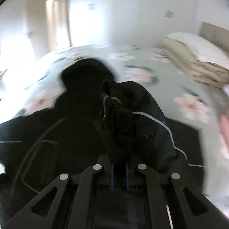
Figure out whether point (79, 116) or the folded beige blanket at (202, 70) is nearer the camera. point (79, 116)
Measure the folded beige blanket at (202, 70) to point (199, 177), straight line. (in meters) 0.70 m
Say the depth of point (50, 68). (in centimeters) 76 cm
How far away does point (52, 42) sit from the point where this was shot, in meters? 2.25 m
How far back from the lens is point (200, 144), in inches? 14 in
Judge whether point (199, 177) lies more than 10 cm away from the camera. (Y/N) Y
